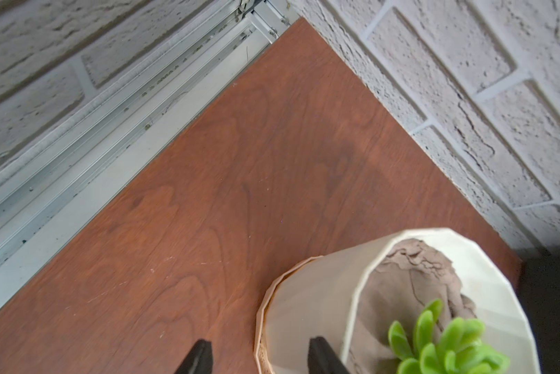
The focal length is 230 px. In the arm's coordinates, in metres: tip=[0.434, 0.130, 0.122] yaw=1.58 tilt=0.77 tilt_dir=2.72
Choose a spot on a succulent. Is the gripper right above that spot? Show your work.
Succulent: at (452, 372)
Spot straight below the gripper: (211, 305)
Error right in the picture ≈ 0.087 m
Error up in the picture ≈ -0.016 m
Picture right, in the arm's axes = (cos(yaw), sin(yaw)) = (cos(1.58), sin(1.58)) = (-0.009, 1.000)
Picture up, in the arm's axes = (-sin(yaw), cos(yaw)) = (-1.000, -0.009)
Move = error right × picture right + error up × picture up = 0.087 × (-0.009, 1.000) + (-0.016) × (-1.000, -0.009) = (0.015, 0.087) m
New position = tip + move = (0.434, 0.130) + (0.015, 0.087) = (0.449, 0.217) m
Distance to move = √(0.015² + 0.087²) = 0.088 m
Lined up (within 0.02 m)? 0.088 ≥ 0.02, so no
